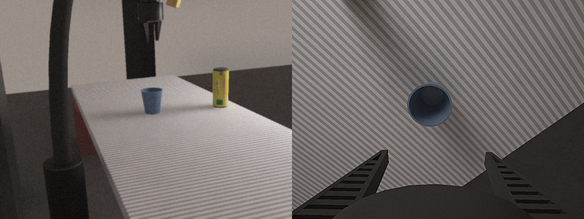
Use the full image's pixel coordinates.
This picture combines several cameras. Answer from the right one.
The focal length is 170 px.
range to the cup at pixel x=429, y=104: 35.6 cm.
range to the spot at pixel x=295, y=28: 31.5 cm.
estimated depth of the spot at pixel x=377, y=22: 31.0 cm.
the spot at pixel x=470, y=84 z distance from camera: 34.5 cm.
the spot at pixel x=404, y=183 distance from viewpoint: 43.2 cm.
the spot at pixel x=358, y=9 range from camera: 30.4 cm.
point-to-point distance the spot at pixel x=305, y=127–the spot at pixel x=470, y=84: 37.3 cm.
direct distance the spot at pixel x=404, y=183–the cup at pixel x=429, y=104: 22.1 cm.
